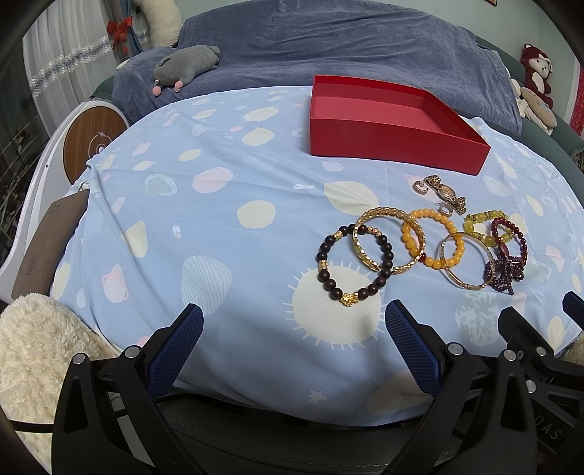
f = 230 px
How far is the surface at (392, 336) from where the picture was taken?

That's 9.8cm.

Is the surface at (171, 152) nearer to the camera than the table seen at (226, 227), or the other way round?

The table seen at (226, 227).

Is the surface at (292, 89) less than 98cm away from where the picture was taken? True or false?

True.

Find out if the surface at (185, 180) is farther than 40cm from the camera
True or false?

False.

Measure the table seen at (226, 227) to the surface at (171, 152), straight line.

Around 20.1cm, point to point.

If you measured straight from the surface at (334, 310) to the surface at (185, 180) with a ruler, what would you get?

Around 21.7cm.

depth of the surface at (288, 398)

Roughly 10.7cm.

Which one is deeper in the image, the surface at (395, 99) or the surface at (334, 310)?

The surface at (395, 99) is the farther one.

